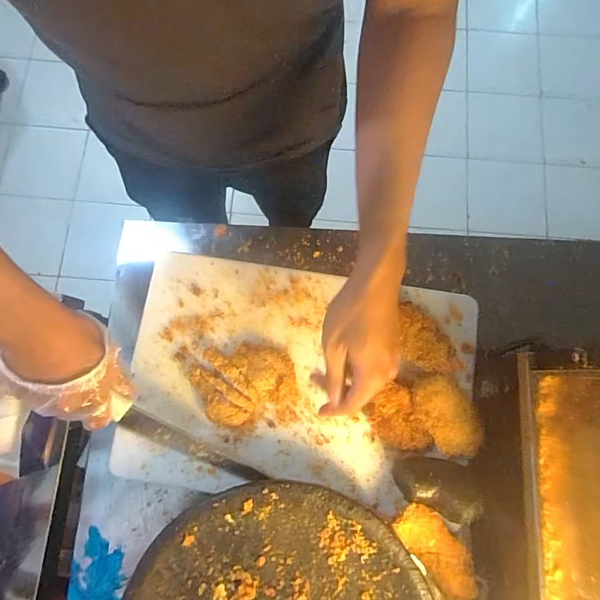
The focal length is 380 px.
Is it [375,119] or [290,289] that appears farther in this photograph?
[290,289]

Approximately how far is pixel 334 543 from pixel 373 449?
0.116 meters

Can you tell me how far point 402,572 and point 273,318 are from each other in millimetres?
324

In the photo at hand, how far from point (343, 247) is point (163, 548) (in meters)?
0.423

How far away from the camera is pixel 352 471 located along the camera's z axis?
0.490 m

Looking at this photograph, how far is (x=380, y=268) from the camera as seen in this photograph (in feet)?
1.076

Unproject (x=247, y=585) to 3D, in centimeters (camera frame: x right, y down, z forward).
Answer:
(-5.8, 31.5, 42.4)

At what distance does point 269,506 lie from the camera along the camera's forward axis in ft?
1.405

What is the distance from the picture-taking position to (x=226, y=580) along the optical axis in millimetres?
426

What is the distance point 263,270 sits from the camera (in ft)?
1.760

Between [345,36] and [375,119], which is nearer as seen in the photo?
[375,119]

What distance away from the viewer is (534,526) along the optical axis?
1.210 feet

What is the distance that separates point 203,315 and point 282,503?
0.251 meters

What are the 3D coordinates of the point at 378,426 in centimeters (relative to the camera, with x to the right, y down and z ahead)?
(9.9, 15.9, 48.3)

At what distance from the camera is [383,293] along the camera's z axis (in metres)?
0.334

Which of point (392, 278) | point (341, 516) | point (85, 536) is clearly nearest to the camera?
point (392, 278)

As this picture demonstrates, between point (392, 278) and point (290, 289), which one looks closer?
point (392, 278)

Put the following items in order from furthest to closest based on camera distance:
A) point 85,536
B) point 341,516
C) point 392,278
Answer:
1. point 85,536
2. point 341,516
3. point 392,278

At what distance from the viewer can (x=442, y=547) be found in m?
0.453

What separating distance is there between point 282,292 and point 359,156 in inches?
8.89

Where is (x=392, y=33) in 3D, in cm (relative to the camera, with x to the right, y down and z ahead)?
(7.8, -22.3, 32.0)

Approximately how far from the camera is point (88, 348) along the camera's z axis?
0.372 m

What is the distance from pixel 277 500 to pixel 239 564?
0.275ft
